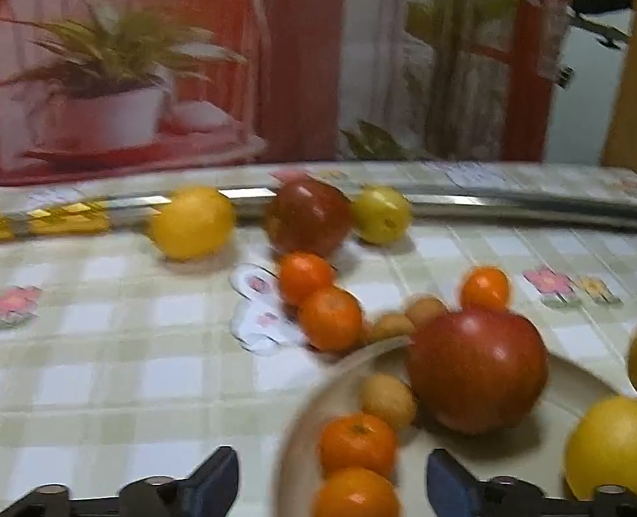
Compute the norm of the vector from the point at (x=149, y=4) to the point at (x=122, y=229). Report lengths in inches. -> 14.6 in
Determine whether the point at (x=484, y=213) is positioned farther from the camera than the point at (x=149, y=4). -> No
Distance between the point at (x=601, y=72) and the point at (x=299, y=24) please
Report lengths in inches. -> 28.6 in
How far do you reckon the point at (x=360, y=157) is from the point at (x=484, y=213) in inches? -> 14.9 in
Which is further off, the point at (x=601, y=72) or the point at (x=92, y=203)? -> The point at (x=601, y=72)
